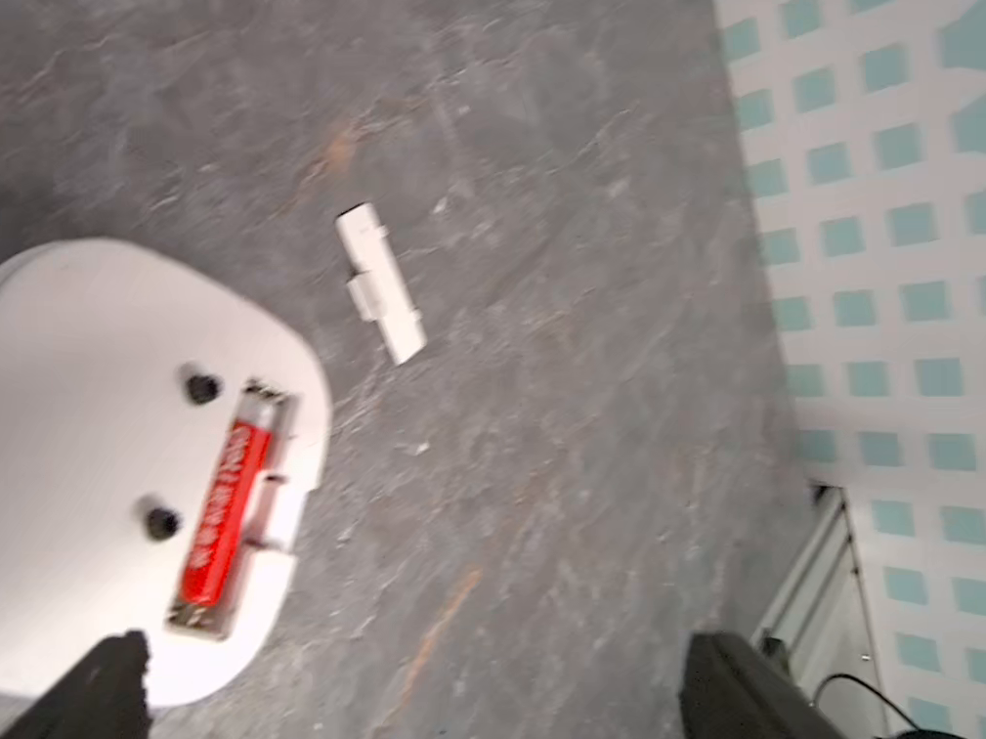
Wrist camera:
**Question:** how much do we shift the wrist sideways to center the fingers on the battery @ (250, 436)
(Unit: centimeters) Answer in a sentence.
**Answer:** Laterally, the battery @ (250, 436) lies away from the gripper tips by 3.9 cm to the left.

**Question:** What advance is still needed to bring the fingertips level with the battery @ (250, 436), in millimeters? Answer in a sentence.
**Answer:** The along-axis distance from the fingertips to the battery @ (250, 436) works out to 73 mm.

